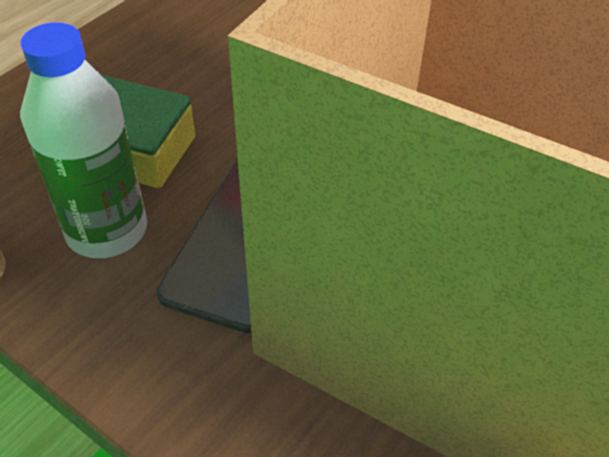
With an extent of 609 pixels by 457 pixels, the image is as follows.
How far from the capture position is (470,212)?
26.2 centimetres

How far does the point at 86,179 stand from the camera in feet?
1.391

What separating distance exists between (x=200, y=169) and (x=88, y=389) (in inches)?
7.15

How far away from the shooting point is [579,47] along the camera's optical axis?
41.1 centimetres

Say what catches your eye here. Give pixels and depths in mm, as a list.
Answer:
- bottle (80, 145): 405 mm

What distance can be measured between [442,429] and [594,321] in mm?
135

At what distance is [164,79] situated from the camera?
1.959ft

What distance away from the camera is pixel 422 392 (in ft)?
1.190

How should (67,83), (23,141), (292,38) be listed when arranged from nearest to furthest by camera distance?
(292,38), (67,83), (23,141)

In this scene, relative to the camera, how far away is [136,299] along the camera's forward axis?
0.457 metres

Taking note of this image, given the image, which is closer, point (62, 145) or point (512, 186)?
point (512, 186)

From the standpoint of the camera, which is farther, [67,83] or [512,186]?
[67,83]

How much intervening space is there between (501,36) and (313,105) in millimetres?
210

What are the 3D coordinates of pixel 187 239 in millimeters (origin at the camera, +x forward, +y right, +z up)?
(479, -76, -7)

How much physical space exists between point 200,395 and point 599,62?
0.952ft

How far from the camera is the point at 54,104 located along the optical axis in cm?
39.1

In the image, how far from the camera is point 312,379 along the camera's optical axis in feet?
1.365

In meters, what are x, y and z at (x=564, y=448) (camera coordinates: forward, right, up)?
(0.331, 0.117, -0.099)
